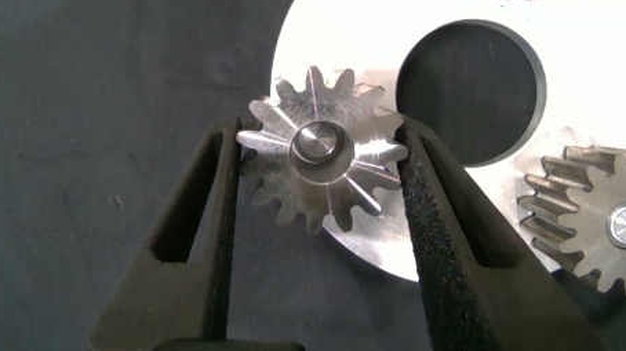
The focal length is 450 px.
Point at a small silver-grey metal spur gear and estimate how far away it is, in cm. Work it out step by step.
Location: (324, 146)
Opposite edges: (312, 66), (330, 214)
Size in pixels = √((330 − 312)² + (214 − 66)²) = 149 px
Real size ≈ 3.7 cm
Distance = focal length × real size / size in pixels = 450 × 3.7 / 149 = 11.2 cm
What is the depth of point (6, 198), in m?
0.18
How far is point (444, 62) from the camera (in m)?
0.16
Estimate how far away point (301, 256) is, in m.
0.17
